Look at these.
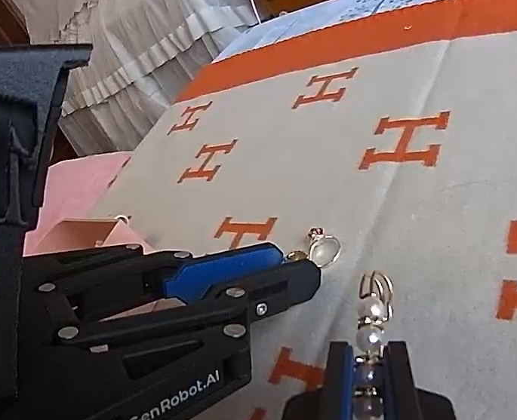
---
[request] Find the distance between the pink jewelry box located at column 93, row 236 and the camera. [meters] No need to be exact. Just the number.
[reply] 0.31
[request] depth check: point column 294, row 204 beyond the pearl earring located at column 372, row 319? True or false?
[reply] True
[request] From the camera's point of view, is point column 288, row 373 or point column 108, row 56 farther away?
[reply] point column 108, row 56
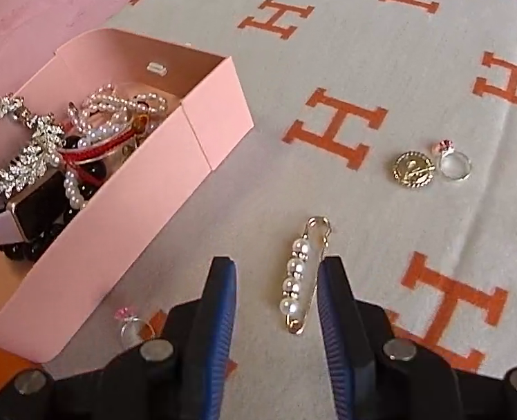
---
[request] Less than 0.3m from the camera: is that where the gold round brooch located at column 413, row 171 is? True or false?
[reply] True
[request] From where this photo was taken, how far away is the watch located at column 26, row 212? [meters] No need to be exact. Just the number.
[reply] 0.19
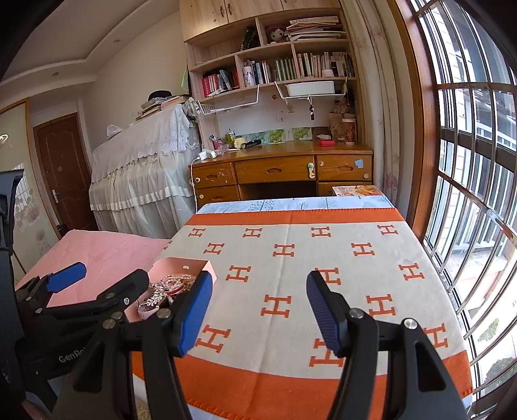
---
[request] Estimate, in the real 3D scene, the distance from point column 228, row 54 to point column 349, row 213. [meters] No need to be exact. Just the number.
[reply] 1.34
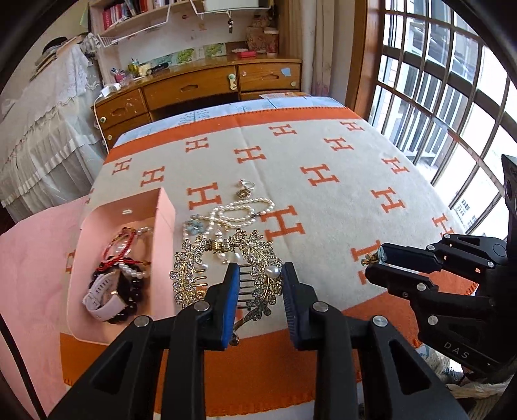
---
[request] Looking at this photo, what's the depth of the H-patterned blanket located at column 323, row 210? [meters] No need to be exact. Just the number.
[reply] 0.24
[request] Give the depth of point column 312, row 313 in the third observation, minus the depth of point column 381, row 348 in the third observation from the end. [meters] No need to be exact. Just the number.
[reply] 0.19
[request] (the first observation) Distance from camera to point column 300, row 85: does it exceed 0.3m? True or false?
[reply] True
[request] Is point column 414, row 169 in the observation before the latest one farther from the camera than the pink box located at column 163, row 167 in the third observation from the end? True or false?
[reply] True
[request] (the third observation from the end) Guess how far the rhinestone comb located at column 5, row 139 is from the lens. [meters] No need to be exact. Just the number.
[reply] 0.24
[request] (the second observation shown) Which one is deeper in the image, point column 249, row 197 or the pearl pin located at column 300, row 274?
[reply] point column 249, row 197
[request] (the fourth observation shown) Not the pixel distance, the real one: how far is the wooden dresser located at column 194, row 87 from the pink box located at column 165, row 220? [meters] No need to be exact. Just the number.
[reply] 0.92
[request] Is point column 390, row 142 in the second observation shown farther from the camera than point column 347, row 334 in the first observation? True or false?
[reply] True
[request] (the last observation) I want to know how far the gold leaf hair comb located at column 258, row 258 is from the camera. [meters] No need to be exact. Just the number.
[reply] 0.12
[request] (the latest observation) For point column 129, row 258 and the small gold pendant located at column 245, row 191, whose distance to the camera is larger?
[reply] small gold pendant located at column 245, row 191
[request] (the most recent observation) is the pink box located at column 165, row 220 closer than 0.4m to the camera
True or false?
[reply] True
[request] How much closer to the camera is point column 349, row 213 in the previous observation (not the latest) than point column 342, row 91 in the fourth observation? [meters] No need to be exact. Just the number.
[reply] 0.27
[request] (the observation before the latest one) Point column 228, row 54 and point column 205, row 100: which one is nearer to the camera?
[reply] point column 228, row 54
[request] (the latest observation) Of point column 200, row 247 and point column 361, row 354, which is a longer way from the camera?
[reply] point column 200, row 247
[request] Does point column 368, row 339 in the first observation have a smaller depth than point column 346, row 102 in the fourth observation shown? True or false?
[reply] True
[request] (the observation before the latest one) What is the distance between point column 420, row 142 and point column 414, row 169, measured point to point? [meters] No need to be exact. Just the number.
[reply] 0.15
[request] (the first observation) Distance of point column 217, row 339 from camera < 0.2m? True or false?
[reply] True
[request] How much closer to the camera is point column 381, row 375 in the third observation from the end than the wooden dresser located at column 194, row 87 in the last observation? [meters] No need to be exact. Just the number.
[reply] 0.73
